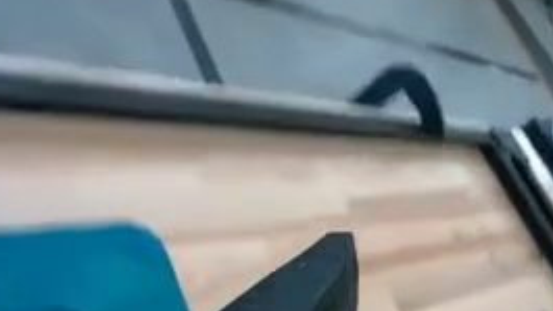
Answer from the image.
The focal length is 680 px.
What's the depth to the spot at pixel (481, 63) (cm)? Just the number. 397
Where along the depth axis is the spot at pixel (551, 15), counting from the camera (cm)? Just the number. 537
Can you tell if the spot at pixel (201, 69) is more than 100 cm away from the camera? Reply YES or NO. YES
Straight-line distance, the spot at pixel (424, 17) to the spot at pixel (506, 51) (cm)? Just the number. 100
Let me know the depth of the spot at pixel (506, 51). I need it in cm. Just the number. 450
By what amount is the spot at pixel (424, 17) deeper than the spot at pixel (195, 24) (cm)? Just the number. 147
Find the depth of the spot at pixel (343, 270). I need it in cm. Just the number. 9
